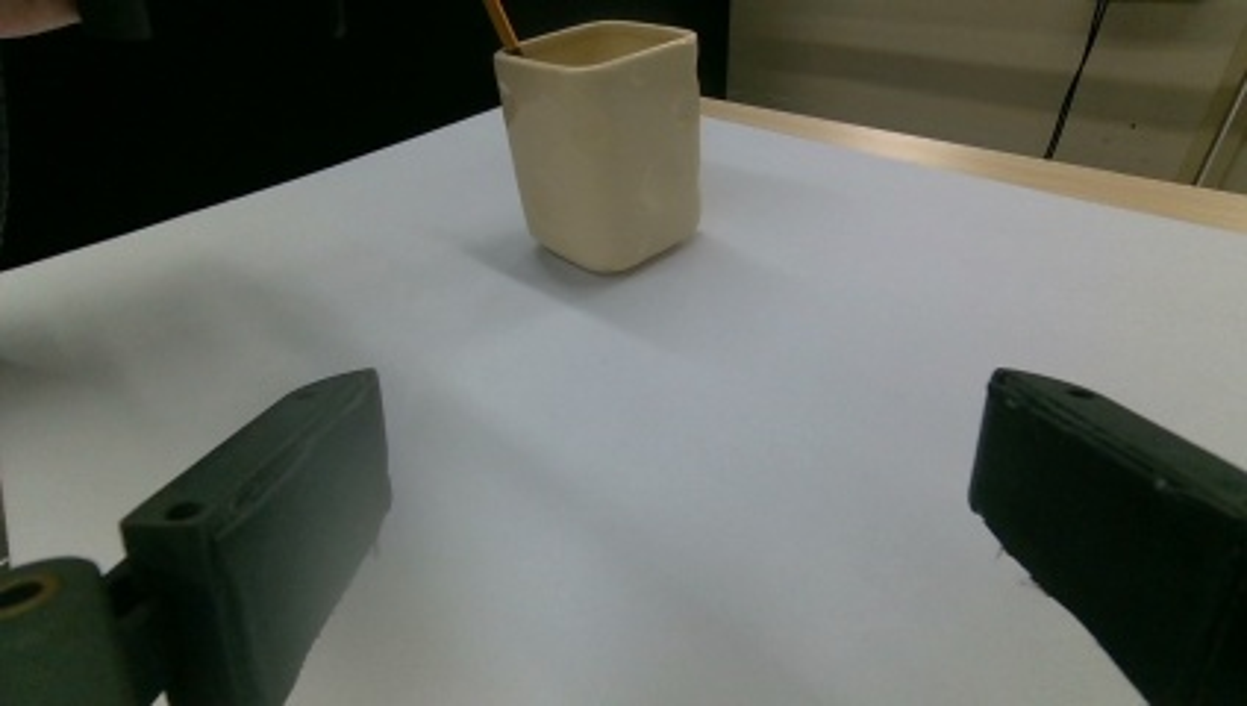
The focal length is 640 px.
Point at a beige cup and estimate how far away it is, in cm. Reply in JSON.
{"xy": [598, 92], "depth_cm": 28.2}
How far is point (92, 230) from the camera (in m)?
0.772
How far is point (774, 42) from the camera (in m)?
1.523
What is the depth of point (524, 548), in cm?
21.4
